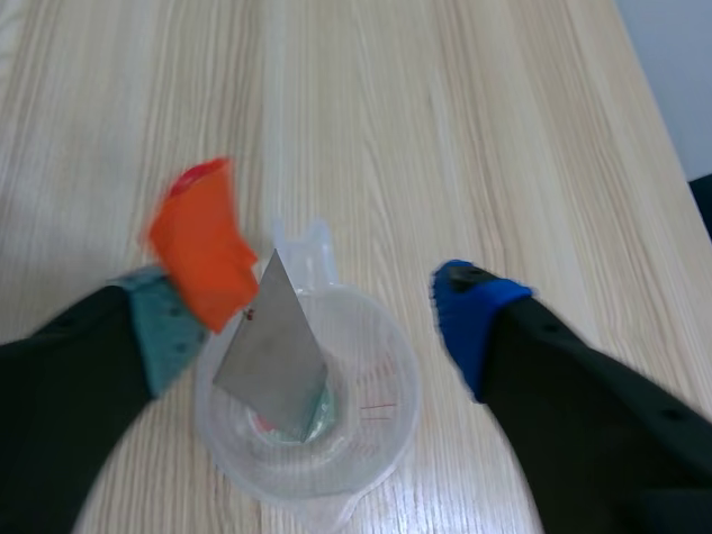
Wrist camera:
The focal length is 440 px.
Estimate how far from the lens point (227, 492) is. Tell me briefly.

It's 234 mm away.

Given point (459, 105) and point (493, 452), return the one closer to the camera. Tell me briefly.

I'd say point (493, 452).

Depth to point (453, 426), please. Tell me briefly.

Estimated at 275 mm.

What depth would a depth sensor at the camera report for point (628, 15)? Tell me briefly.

The depth is 557 mm.

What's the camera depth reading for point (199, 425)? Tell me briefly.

It's about 242 mm away.

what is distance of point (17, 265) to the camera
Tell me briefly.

Depth: 251 mm.

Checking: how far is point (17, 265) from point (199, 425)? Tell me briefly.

They're about 139 mm apart.

